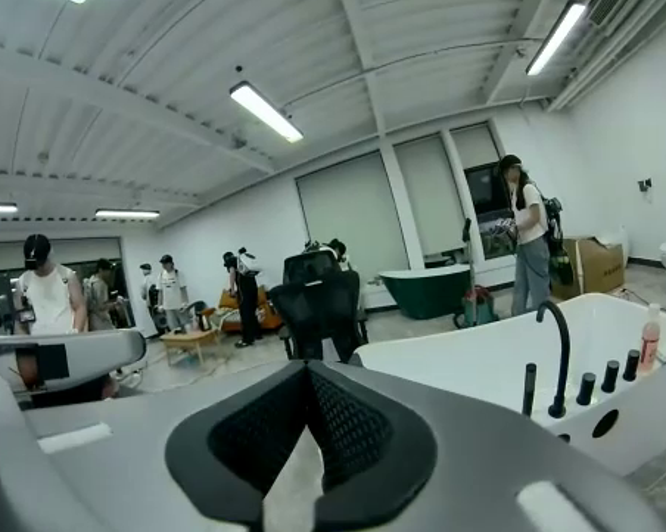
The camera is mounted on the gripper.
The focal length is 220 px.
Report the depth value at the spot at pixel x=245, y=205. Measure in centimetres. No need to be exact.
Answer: 383 centimetres.
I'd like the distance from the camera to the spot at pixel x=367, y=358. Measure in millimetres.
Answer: 1103 millimetres.
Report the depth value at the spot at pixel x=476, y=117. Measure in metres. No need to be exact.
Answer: 2.70 metres.
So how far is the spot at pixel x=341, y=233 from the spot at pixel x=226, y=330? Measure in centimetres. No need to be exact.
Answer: 261 centimetres.
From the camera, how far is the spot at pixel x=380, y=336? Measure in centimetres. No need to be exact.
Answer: 254 centimetres.
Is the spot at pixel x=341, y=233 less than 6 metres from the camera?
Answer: Yes.
